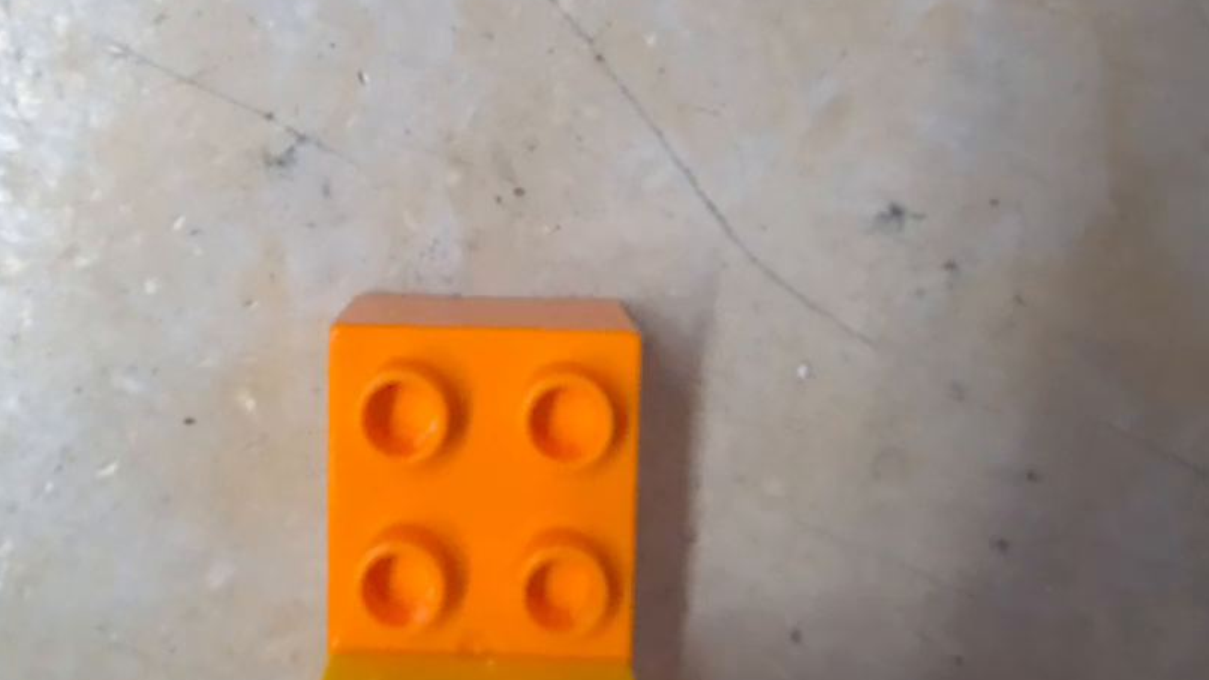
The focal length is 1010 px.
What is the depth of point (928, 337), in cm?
12.0
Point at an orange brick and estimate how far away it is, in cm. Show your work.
Position in the image: (484, 393)
Edges: (328, 471), (635, 480)
Span in the image = √((635 − 328)² + (480 − 471)²) = 307 px
True span ≈ 3.2 cm
Distance = focal length × true span / span in the image = 1010 × 3.2 / 307 = 10.5 cm
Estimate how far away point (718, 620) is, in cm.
12.4
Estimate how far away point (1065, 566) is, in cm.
12.2
